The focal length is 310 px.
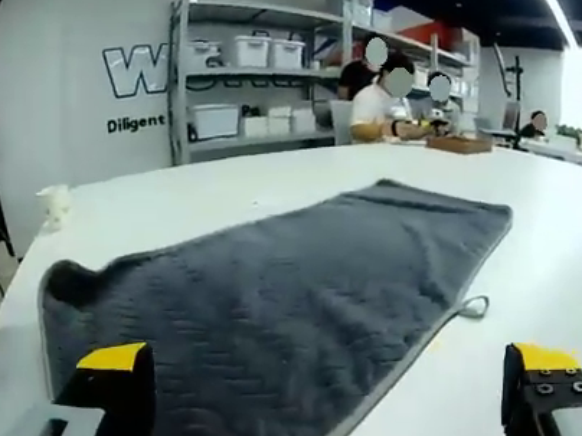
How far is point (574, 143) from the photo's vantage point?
7.374ft

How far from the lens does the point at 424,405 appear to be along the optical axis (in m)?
0.172

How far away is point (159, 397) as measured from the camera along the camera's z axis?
0.185m

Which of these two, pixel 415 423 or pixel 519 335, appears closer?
pixel 415 423

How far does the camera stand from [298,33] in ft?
9.463

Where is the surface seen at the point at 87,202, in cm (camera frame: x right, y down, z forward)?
(-56.6, -4.1, 70.4)

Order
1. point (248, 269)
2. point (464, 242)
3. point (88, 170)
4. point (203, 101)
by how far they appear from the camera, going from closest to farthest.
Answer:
point (248, 269), point (464, 242), point (88, 170), point (203, 101)

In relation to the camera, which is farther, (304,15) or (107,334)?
(304,15)

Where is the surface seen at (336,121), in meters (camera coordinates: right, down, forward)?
(0.301, -0.659, 1.991)

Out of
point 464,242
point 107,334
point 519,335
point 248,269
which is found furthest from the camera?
point 464,242

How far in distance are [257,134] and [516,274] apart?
8.316 ft

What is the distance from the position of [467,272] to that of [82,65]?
286.5 centimetres

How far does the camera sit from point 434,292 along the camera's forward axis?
0.296 m

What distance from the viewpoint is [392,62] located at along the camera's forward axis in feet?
5.738

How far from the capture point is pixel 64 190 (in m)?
0.515

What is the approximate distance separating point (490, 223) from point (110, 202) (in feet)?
2.819

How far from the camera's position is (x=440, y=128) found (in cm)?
158.9

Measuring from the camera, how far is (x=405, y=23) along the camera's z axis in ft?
12.215

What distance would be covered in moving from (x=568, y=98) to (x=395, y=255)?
6.107 m

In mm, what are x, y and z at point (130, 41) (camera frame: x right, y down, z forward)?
(-1450, -1516, 2062)

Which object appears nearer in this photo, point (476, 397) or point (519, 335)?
point (476, 397)

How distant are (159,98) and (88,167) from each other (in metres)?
0.868

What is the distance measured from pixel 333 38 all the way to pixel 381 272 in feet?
11.556
